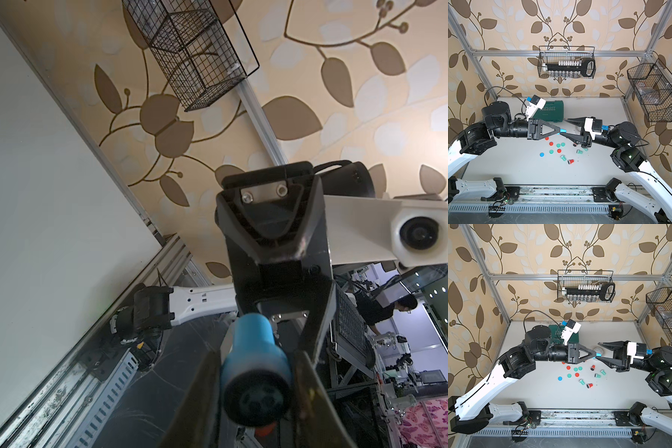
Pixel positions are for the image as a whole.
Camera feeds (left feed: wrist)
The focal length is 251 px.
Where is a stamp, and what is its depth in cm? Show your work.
Location: (256, 361)
Endpoints: (220, 370), (290, 370)
Apparent size = 290 - 220 = 70 px
Physical size ≈ 2.2 cm
Distance from the camera = focal length * physical size / apparent size = 251 * 2.2 / 70 = 7.9 cm
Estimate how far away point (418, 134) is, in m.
0.559
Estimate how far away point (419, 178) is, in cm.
59.8
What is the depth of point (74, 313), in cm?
47.0
